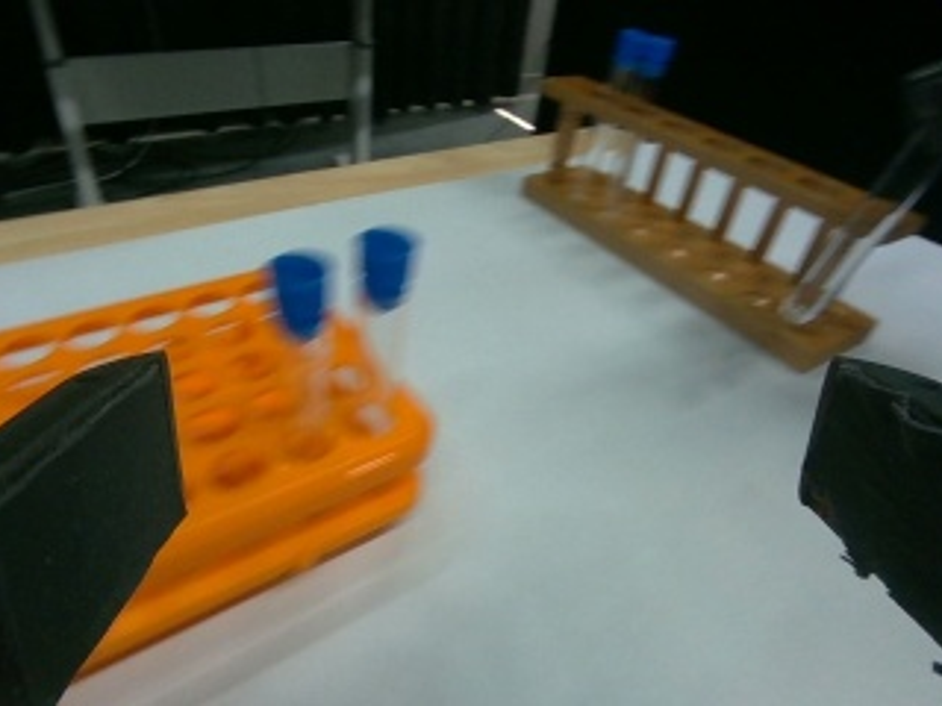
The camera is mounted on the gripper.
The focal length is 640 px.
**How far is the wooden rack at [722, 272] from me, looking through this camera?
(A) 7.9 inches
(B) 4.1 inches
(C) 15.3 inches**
(C) 15.3 inches

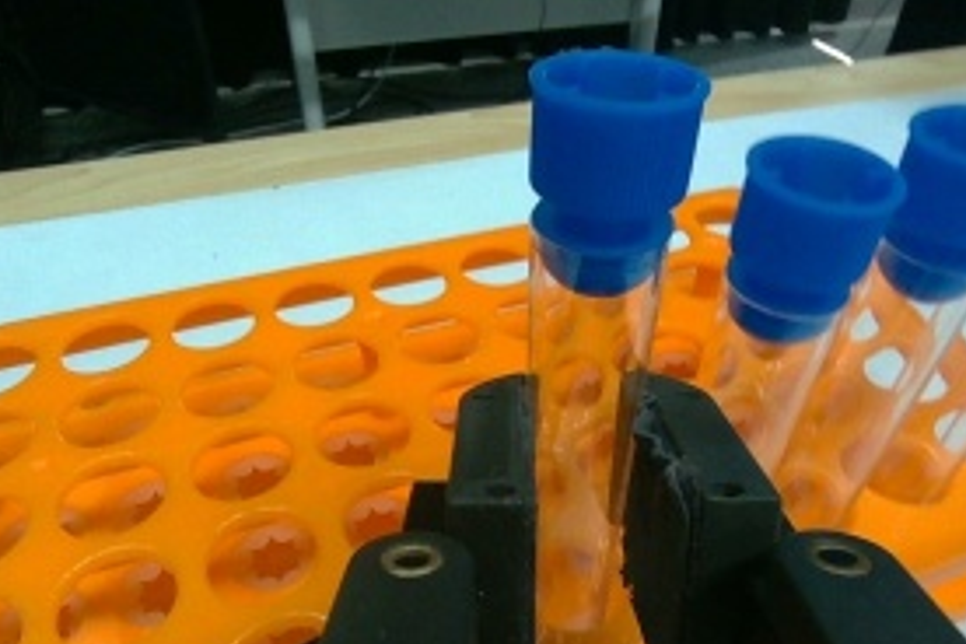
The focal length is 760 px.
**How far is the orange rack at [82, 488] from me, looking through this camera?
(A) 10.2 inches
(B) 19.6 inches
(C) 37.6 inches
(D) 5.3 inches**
(D) 5.3 inches

